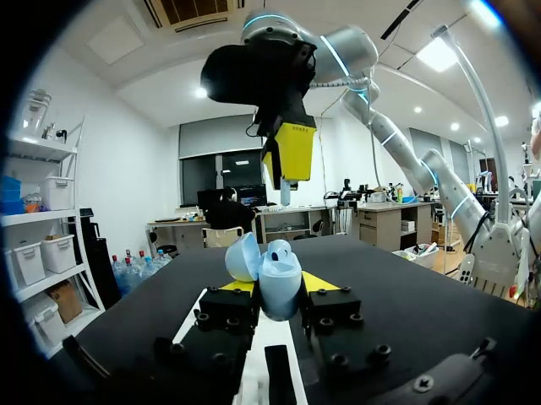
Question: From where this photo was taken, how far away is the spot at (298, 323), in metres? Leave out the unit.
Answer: 0.21

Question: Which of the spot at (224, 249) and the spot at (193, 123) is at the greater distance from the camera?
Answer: spot at (193, 123)

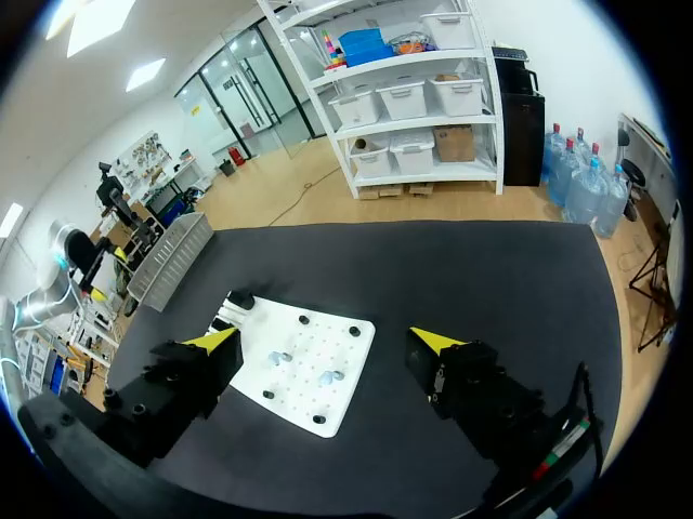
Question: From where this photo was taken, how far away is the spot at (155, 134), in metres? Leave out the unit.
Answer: 2.82

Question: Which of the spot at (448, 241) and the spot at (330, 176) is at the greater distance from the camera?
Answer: spot at (330, 176)

